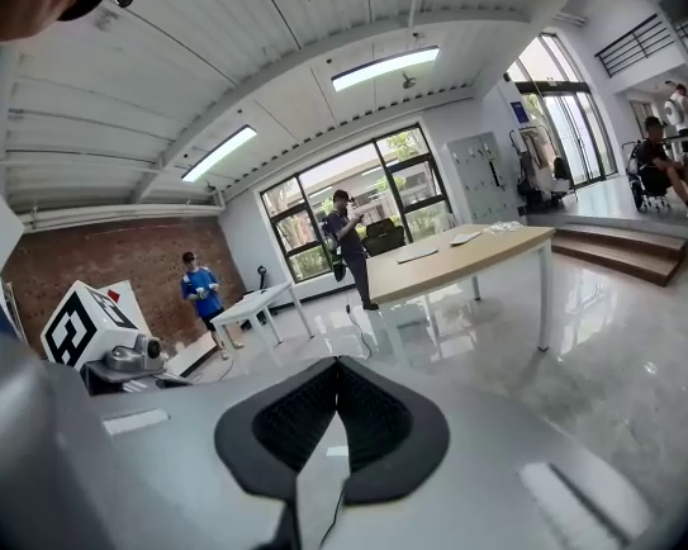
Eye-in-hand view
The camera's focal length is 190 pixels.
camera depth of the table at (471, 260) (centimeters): 76
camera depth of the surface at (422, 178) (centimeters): 322
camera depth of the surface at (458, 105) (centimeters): 242
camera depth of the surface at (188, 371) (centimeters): 225
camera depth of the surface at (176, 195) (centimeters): 256
